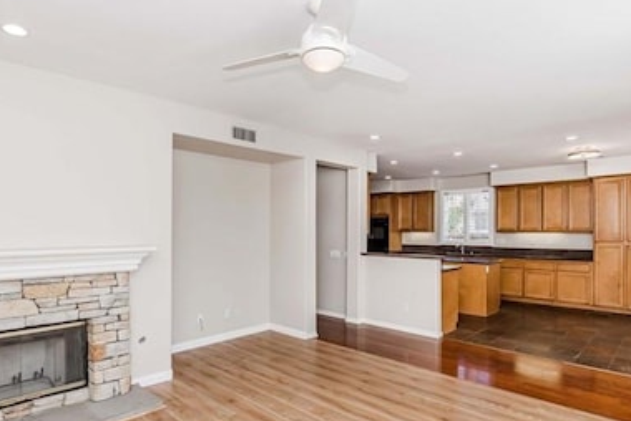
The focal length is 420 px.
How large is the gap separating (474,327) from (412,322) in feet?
3.34

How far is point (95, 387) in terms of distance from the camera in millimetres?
3320

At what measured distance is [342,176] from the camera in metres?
6.40

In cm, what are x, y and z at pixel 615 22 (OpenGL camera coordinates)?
(172, 108, -252)

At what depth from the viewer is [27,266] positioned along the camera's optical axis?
2.96 metres

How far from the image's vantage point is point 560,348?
502 centimetres

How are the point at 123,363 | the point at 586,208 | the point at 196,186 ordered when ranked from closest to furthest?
the point at 123,363 < the point at 196,186 < the point at 586,208

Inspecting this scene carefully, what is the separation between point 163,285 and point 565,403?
357 cm

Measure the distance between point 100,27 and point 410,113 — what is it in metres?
2.93

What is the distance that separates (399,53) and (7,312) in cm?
327

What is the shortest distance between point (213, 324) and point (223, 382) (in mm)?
1343

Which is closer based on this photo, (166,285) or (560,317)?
(166,285)

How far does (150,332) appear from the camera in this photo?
3.80 m

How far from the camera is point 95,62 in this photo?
3.07 metres

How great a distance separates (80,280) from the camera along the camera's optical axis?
10.8ft

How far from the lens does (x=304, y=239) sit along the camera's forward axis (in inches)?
212

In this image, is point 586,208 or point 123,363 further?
point 586,208

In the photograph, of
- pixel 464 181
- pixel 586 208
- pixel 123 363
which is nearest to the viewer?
pixel 123 363

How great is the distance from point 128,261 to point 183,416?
1.33m

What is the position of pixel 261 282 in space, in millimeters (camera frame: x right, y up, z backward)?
(-736, -983, -5669)

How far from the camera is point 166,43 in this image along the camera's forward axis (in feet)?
9.06

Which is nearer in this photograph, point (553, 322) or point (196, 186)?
point (196, 186)

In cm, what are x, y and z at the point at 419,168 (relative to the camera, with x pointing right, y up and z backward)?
(197, 79, -817)
